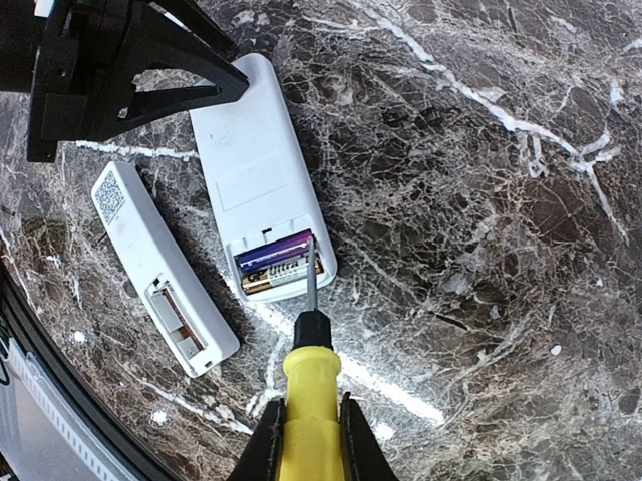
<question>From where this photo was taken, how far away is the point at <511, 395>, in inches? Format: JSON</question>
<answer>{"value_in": 5.7}</answer>
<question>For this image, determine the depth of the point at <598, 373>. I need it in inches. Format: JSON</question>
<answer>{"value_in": 5.1}</answer>
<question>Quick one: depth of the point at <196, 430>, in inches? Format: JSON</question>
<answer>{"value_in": 8.4}</answer>
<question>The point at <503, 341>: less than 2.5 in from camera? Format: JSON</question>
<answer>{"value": false}</answer>
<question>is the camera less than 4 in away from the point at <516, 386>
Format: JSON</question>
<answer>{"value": false}</answer>
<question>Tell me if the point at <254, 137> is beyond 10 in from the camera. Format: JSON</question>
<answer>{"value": false}</answer>
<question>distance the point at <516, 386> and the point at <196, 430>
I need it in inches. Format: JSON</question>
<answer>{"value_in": 8.3}</answer>
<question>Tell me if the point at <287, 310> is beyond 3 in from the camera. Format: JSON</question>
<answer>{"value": true}</answer>
